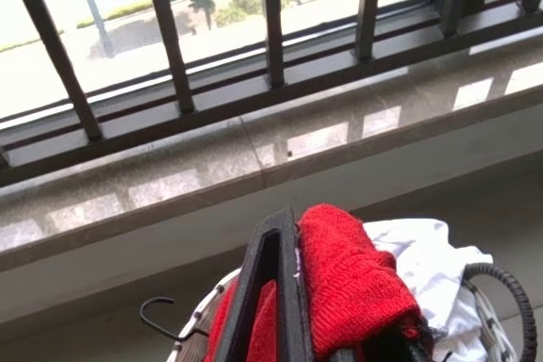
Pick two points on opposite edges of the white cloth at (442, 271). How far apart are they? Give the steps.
Real span ≈ 16.6 cm
Endpoints: (416, 218), (486, 361)
Apparent span = √((486 − 416)² + (361 − 218)²) = 159 px
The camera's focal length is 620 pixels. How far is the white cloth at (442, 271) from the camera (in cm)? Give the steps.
Distance = focal length × real span / apparent span = 620 × 16.6 / 159 = 64.7 cm
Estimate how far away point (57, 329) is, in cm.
102.8
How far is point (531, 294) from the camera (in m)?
0.993
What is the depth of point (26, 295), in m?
0.907
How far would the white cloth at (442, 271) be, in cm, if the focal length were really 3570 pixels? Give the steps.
Distance = focal length × real span / apparent span = 3570 × 16.6 / 159 = 372.7 cm
